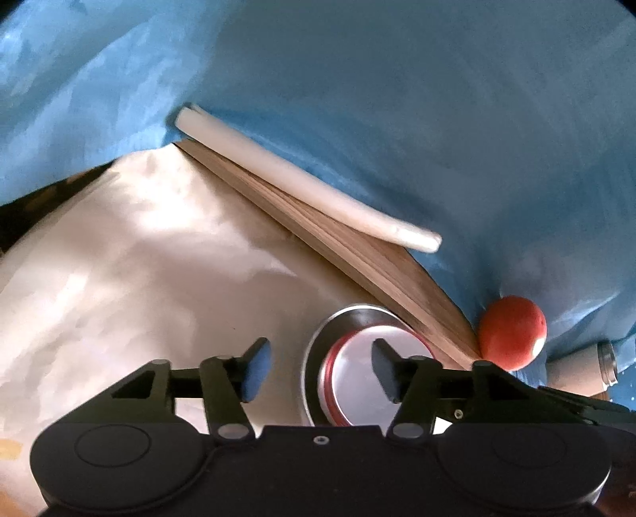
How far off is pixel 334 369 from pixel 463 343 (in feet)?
0.426

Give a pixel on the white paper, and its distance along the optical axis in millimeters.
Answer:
(139, 278), 191 millimeters

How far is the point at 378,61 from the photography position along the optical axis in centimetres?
15.7

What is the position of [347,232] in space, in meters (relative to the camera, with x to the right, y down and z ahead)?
(0.019, -0.032, 0.230)

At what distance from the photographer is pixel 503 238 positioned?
23.6 cm

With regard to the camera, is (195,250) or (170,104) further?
(195,250)

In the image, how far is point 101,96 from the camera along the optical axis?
0.392 feet

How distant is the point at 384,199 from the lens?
0.252 metres

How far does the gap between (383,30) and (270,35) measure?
7.1 centimetres

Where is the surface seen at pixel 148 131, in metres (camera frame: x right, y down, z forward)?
(-0.128, -0.104, 0.172)

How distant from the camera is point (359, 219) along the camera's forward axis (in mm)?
222

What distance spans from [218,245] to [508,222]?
0.254m

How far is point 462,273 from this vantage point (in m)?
0.273

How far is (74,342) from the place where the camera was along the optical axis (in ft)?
0.464

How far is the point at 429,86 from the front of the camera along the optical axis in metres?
0.165

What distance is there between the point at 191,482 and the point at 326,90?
21.6 centimetres

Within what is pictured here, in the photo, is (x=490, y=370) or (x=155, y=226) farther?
(x=155, y=226)

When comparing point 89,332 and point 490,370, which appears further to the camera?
point 89,332
